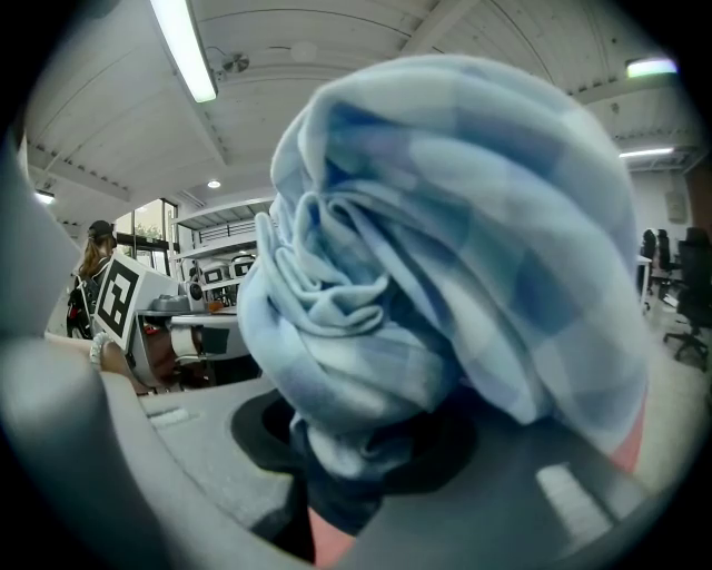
camera depth of point (260, 165) (metres)	2.15
point (251, 233) depth value (metres)	2.30
point (247, 202) distance from lens (metres)	1.71
depth at point (217, 233) (metres)	2.12
point (230, 234) depth value (metres)	2.19
